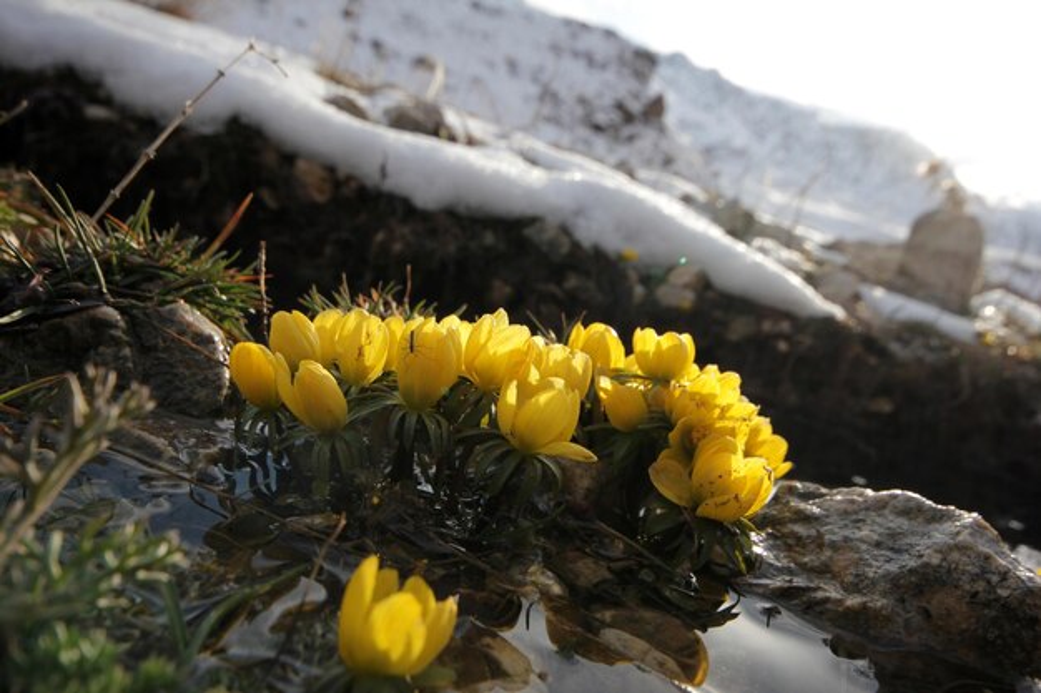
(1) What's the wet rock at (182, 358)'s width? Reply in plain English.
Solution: 0.072m wide.
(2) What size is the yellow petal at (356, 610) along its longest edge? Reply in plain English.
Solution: My estimate is 0.036m.
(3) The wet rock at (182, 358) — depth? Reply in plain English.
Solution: About 0.520m from the camera.
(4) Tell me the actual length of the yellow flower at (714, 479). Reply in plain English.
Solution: Around 0.062m long.
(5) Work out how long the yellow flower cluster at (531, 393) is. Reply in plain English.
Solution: Looks like 0.283m.
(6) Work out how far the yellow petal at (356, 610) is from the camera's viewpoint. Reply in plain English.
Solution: It's about 0.291m away.
